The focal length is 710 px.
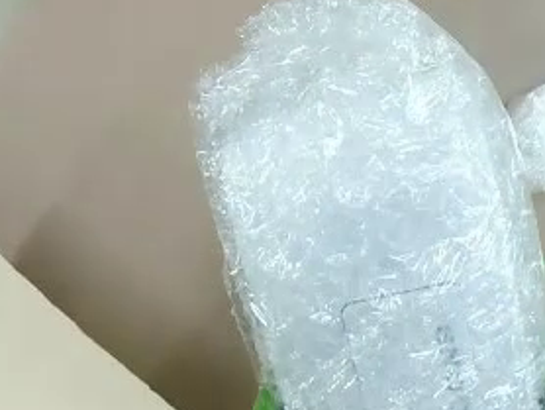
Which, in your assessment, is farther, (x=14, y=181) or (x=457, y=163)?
(x=14, y=181)

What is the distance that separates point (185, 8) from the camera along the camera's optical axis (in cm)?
46.6

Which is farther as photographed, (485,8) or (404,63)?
(485,8)

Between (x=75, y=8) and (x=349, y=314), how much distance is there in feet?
1.39

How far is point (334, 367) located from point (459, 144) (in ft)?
0.14

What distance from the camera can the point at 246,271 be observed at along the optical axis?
0.12 meters

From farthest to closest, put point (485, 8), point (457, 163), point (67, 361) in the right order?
1. point (485, 8)
2. point (67, 361)
3. point (457, 163)

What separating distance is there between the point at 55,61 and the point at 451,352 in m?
0.43

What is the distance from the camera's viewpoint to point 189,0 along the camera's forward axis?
46.5 centimetres

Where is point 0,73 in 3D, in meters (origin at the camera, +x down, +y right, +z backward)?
(-0.094, -0.203, -0.495)

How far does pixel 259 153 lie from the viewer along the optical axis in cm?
11.7

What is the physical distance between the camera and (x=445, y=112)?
110mm

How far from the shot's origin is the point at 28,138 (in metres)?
0.49

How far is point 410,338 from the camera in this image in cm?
11.6

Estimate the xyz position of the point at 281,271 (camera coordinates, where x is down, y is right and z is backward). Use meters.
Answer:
(0.011, 0.001, -0.119)

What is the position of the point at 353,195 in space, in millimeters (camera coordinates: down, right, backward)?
(-2, 13, -114)

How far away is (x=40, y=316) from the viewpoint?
1.245 ft

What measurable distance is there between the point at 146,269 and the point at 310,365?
1.231ft

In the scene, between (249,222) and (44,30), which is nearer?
(249,222)

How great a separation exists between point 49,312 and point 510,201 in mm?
316

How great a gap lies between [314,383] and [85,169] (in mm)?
394

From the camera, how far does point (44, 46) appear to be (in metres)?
0.49

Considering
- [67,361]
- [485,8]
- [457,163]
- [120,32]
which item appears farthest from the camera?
[120,32]
